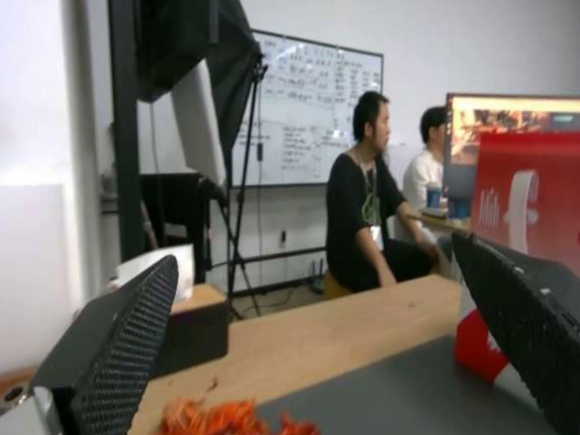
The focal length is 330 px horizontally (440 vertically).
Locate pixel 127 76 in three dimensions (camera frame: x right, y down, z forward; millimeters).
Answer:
(-321, -208, 650)

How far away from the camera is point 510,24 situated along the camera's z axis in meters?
3.94

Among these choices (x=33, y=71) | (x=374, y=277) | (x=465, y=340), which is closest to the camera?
(x=33, y=71)

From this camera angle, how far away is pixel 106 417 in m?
0.08

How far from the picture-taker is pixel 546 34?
4.29 m

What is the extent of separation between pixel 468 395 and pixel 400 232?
1.66 m

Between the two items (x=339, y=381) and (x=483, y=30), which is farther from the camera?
(x=483, y=30)

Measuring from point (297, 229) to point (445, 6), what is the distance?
2337 mm

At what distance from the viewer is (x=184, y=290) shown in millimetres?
557

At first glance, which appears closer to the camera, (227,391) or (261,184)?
(227,391)

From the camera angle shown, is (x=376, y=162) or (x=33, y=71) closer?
(x=33, y=71)

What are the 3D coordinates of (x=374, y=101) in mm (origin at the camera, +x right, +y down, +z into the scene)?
(481, -494, 1904)

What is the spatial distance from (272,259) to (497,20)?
333.4 cm

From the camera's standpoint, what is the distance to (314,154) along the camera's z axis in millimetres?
2764

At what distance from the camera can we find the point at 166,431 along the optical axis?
0.39 meters

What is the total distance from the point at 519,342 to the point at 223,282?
8.761ft

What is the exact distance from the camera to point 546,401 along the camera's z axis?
0.08m

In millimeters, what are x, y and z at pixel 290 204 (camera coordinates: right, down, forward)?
(2, -80, 2930)

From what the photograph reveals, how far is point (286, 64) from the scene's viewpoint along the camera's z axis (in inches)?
100.95

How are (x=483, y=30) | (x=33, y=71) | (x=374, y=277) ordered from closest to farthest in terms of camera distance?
(x=33, y=71) < (x=374, y=277) < (x=483, y=30)

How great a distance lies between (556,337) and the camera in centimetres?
7.5

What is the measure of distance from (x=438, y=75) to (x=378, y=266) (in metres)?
2.44

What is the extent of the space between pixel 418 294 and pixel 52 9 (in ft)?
2.81
